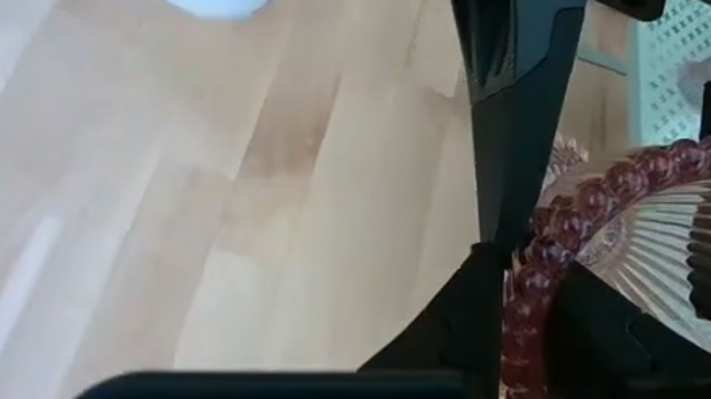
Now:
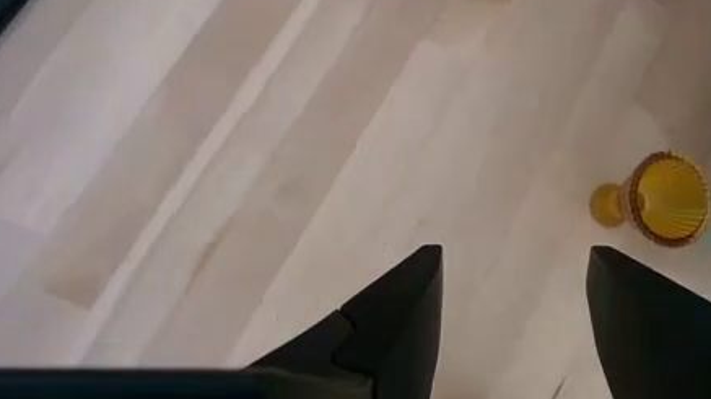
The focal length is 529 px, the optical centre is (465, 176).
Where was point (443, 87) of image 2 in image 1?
[254, 300]
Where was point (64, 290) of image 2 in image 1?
out of view
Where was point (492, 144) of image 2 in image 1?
[333, 349]
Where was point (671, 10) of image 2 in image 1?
hidden
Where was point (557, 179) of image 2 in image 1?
hidden
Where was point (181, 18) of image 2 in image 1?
out of view
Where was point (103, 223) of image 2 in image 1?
out of view
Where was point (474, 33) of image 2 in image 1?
[279, 220]
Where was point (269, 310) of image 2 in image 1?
out of view
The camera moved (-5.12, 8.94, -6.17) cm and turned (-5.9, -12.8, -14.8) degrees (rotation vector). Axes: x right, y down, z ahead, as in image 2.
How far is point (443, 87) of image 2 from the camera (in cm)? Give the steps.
Match in image 1: (254, 300)
Lens distortion: small
Corrected for the turn = (254, 300) rotated by (5.9, 12.8, 14.8) degrees = (367, 199)
Parallax in y = 199 − 87 = 112 px
Pixels from centre = 199 − 176 = 23 px
Depth = (focal length × move down − pixels from centre × move ahead) / parallax = (529 × 8.94 − 23 × (-6.17)) / 112 = (4729.26 − (-141.91)) / 112 = 4871.17 / 112 = 43.5 cm
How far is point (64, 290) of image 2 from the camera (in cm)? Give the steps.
Match in image 1: out of view, so can't triangulate
Estimated depth ≈ 34.5 cm
